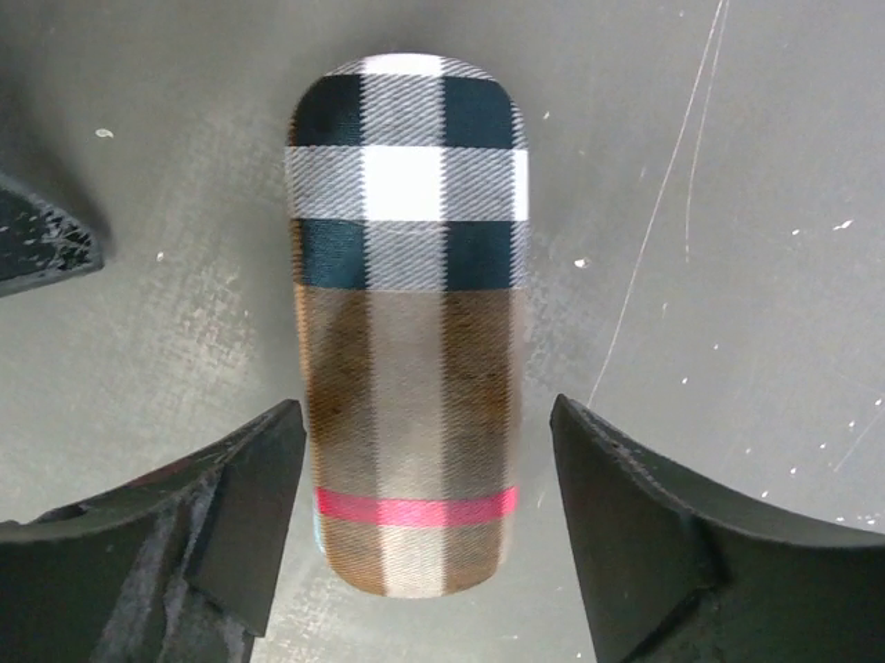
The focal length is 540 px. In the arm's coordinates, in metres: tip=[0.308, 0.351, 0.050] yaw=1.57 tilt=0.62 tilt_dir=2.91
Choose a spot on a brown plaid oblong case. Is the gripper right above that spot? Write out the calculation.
Brown plaid oblong case: at (407, 155)
Spot straight below the gripper: (428, 409)
Error right in the image ≈ -0.006 m
Error up in the image ≈ 0.067 m
Image right, in the arm's axes = (cos(yaw), sin(yaw)) = (cos(1.57), sin(1.57)) = (0.001, 1.000)
Image up, in the arm's axes = (-sin(yaw), cos(yaw)) = (-1.000, 0.001)
Move = error right × image right + error up × image up = -0.006 × (0.001, 1.000) + 0.067 × (-1.000, 0.001) = (-0.067, -0.006) m
Goal = tip + move = (0.308, 0.351) + (-0.067, -0.006) = (0.241, 0.345) m
Length of the move = √((-0.067)² + (-0.006)²) = 0.067 m
Lined up (within 0.02 m)? 0.067 ≥ 0.02, so no
